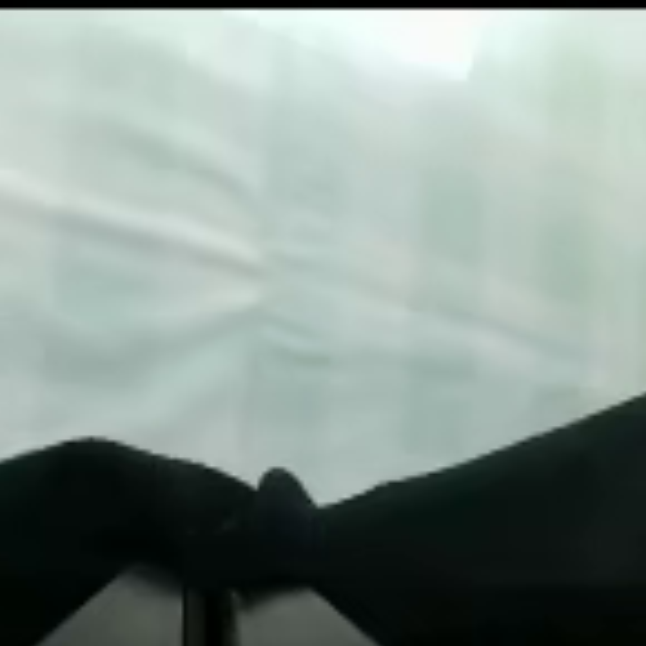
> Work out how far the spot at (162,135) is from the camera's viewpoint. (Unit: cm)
36.8 centimetres
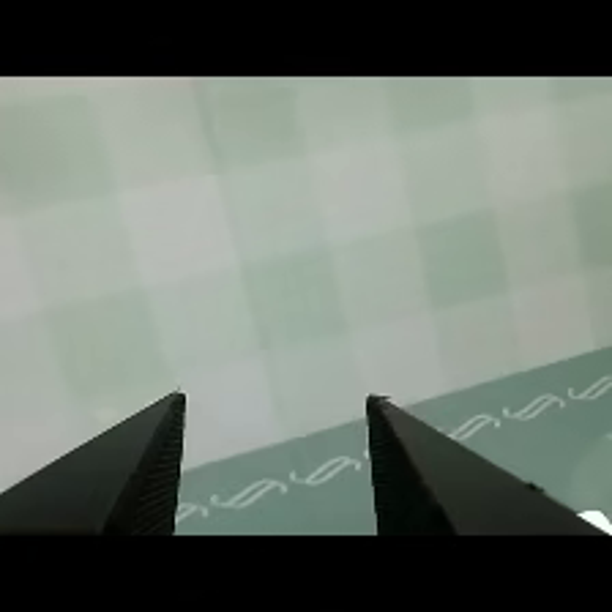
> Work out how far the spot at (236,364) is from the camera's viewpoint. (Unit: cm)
27.2 centimetres
